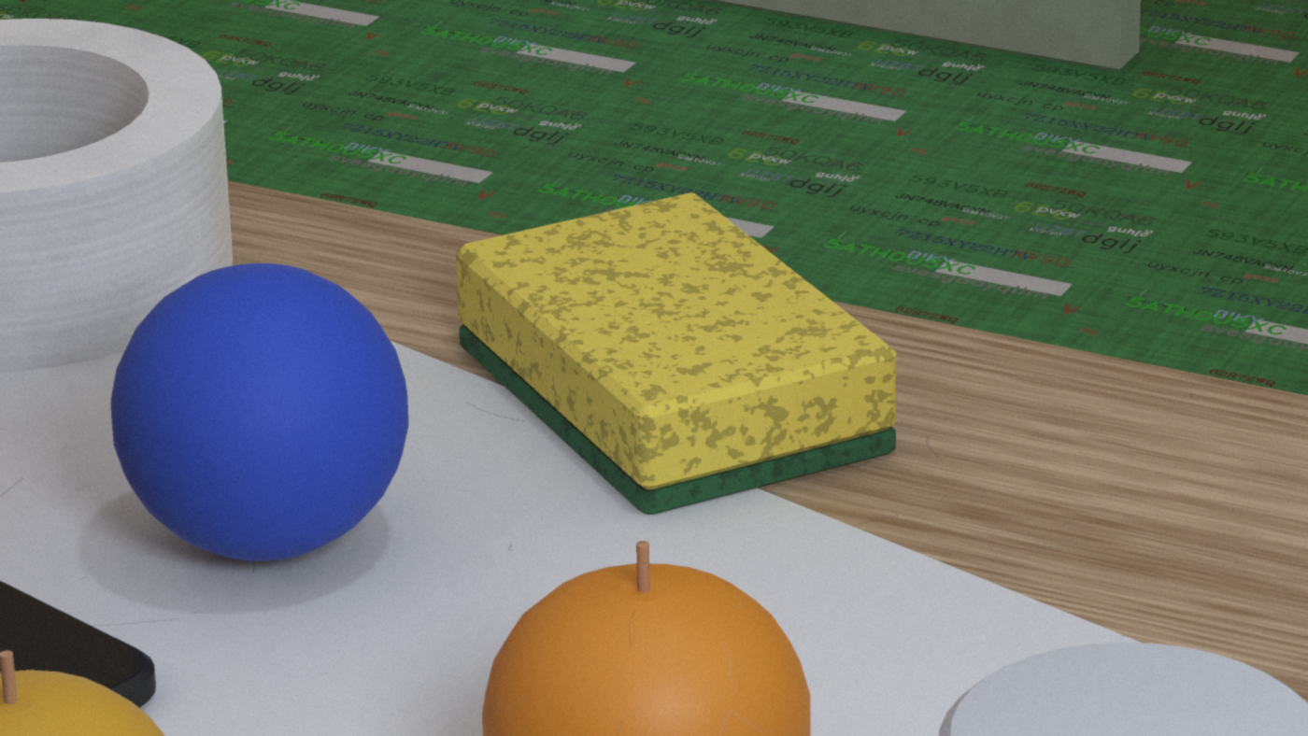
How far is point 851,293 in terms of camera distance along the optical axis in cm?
258.5

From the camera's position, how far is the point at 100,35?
47.07 inches

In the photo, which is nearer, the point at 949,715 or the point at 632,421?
the point at 949,715

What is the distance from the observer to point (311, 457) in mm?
1003

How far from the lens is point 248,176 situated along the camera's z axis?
274.7 cm

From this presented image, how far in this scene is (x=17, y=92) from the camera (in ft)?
3.92

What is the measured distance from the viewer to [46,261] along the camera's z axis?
111.7 cm

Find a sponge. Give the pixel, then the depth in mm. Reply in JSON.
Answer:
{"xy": [675, 352], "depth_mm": 1068}

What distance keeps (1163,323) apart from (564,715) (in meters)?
1.69

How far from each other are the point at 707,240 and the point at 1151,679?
15.76 inches

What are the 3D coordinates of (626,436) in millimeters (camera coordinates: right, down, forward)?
(-6, 16, 1052)

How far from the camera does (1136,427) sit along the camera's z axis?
1.09 meters

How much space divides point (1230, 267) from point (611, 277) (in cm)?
153.9

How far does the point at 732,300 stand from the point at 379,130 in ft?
5.67

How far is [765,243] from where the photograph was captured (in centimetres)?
264.7

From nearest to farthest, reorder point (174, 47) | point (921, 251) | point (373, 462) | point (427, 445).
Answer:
point (373, 462)
point (427, 445)
point (174, 47)
point (921, 251)

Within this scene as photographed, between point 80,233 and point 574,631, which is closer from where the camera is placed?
point 574,631

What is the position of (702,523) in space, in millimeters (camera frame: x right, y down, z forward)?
(11, 36, 1051)
